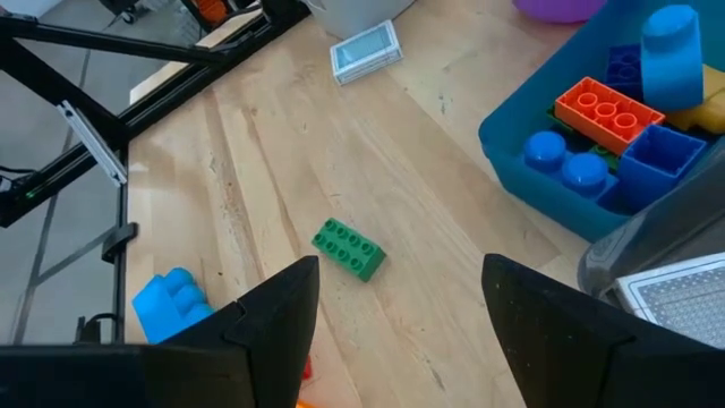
[request] Is the teal bin located at [513, 134] to the left or right of the green brick located at [348, 249] in the image?
[reply] right
[request] relative to the green brick located at [348, 249], is the teal bin located at [513, 134] down or up in the photo
[reply] up
